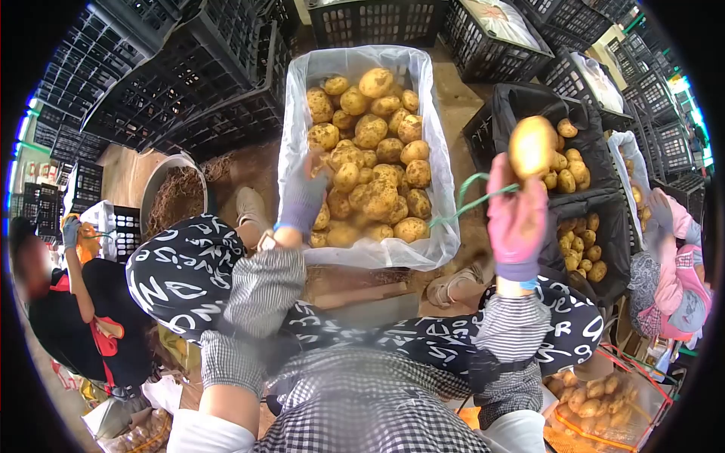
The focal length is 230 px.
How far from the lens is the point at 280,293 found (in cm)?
28.9

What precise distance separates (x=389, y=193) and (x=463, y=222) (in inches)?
16.15

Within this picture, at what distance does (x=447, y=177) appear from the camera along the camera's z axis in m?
0.434

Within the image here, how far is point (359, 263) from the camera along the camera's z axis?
408 millimetres

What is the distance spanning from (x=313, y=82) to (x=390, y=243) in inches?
18.52

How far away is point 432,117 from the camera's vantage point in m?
0.445

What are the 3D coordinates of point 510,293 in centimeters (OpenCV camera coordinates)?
(19.7, 8.6, 26.8)

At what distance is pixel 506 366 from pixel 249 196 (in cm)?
80.3

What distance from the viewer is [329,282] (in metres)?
0.713

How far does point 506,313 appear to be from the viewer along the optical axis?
26.3 cm

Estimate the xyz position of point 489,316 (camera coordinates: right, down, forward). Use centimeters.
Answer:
(17.2, 12.1, 28.1)

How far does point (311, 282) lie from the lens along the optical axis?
703mm

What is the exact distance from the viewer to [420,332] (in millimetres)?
416

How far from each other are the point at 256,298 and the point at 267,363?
0.537 feet

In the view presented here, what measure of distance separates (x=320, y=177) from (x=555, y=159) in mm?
772

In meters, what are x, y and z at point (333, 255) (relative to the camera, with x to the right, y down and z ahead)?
(-0.059, 0.043, 0.406)

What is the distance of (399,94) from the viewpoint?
536mm
